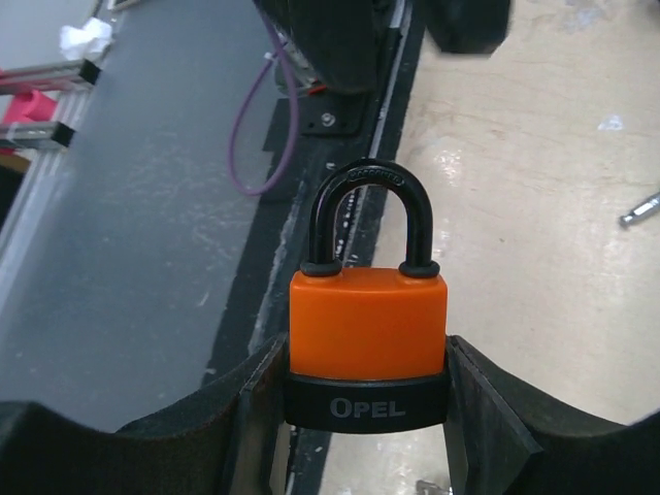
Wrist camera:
What's the physical length of the lock @ (368,376)? -> about 69 mm
How wide does the lock @ (368,376) measure? -> about 40 mm
The lock @ (368,376) — depth? -> about 116 mm
